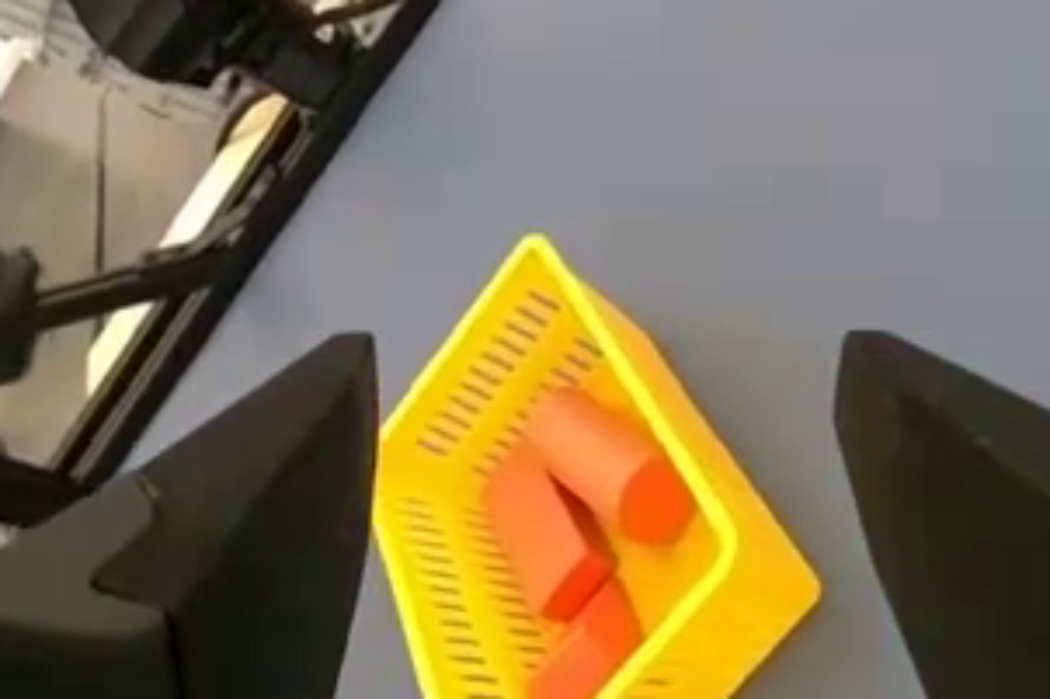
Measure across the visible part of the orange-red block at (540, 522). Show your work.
Real size ~ 5.8 cm
Edges: (508, 456), (582, 605)
Size in the image = sqrt((582 - 508)**2 + (605 - 456)**2) = 166 px
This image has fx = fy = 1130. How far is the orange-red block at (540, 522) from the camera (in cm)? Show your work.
Distance from the camera = focal length * real size / size in the image = 1130 * 5.8 / 166 = 39.5 cm
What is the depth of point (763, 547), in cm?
28.2
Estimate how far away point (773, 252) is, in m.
0.38
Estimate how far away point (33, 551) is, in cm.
6.3
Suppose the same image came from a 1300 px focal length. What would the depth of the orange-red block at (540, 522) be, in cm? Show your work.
Distance from the camera = focal length * real size / size in the image = 1300 * 5.8 / 166 = 45.4 cm
